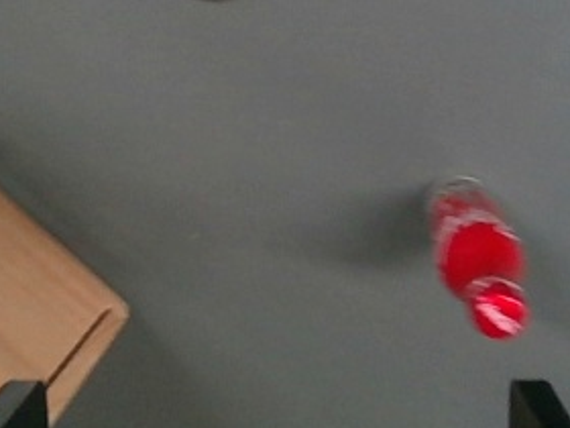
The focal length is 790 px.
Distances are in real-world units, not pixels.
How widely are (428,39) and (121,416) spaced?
39.3cm

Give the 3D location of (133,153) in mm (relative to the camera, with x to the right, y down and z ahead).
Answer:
(-115, -47, 603)

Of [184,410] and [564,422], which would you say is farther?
[184,410]

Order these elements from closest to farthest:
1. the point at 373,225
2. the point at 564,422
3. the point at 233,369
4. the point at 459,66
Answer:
the point at 564,422 → the point at 459,66 → the point at 373,225 → the point at 233,369

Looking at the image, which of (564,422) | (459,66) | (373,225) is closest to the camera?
(564,422)

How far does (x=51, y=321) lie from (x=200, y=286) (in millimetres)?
122

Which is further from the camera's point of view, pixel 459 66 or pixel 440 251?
pixel 459 66

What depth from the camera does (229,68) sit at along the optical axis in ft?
1.894

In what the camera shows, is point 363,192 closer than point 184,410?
Yes

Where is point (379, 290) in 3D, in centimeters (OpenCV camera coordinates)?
(7.4, 5.8, 61.9)

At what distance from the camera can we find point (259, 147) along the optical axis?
23.36 inches

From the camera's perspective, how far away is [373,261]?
0.613m

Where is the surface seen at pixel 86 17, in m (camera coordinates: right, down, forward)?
(-0.147, -0.146, 0.574)

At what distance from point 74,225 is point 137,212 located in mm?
52

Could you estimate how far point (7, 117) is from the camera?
0.603m

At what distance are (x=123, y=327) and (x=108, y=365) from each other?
0.122ft

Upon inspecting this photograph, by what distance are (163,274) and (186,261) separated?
0.021 metres

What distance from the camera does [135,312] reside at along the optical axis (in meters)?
0.642

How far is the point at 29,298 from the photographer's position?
0.552 meters

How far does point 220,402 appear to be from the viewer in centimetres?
65.9

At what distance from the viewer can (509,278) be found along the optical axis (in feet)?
1.484

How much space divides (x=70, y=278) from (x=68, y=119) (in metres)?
0.120

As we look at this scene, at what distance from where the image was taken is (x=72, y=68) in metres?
0.587
